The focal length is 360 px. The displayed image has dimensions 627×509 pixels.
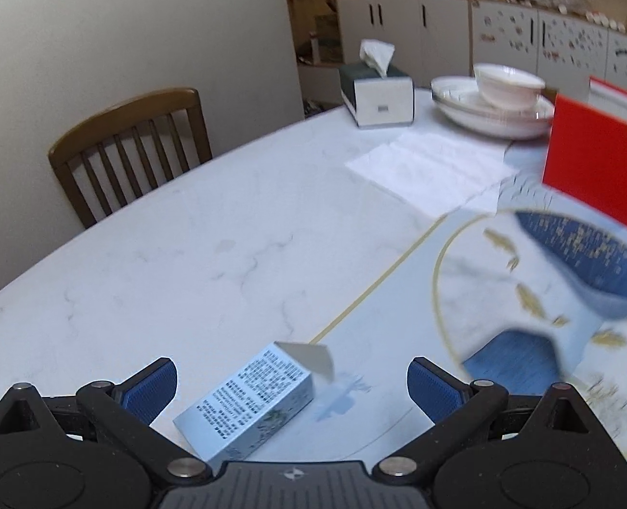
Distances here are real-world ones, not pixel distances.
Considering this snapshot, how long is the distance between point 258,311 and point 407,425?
12.7cm

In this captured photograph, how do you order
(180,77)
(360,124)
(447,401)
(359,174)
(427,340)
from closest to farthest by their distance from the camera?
(447,401) < (427,340) < (359,174) < (360,124) < (180,77)

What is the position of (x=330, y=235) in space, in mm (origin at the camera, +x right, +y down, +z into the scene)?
(15, -17, 309)

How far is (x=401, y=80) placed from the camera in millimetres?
452

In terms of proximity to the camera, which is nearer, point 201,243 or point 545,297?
point 545,297

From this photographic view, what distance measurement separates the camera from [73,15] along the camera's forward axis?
626 millimetres

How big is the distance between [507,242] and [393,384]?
0.560 feet

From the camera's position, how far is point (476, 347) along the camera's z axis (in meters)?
0.207

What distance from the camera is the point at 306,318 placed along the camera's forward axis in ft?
0.789

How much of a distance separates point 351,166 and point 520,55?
188.5 cm

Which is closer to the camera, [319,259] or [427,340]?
[427,340]

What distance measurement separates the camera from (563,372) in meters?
0.180

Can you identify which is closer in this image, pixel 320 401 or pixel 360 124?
pixel 320 401

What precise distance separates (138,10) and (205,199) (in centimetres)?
81.7

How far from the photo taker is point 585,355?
0.185m

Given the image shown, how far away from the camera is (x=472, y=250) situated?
0.906 feet

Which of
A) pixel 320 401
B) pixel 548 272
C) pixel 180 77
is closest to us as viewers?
pixel 320 401

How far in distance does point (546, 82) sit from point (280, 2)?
1457 mm

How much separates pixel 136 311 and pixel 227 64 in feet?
3.417

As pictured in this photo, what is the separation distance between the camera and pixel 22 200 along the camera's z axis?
0.729 meters

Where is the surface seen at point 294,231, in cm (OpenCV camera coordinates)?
(-1.6, -2.1, 31.8)

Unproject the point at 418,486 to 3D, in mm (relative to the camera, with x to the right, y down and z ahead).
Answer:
(20, 42, 54)

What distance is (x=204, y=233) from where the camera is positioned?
33.2 centimetres
